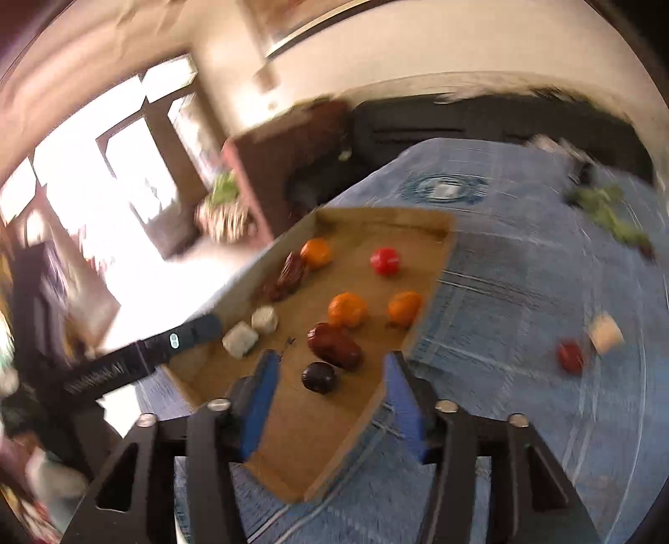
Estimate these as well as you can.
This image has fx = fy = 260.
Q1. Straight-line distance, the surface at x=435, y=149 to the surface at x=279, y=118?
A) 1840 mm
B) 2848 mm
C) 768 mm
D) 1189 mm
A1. D) 1189 mm

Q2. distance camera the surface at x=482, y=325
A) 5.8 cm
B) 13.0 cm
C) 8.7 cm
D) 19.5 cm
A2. D) 19.5 cm

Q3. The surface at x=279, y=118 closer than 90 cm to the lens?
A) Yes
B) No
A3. B) No

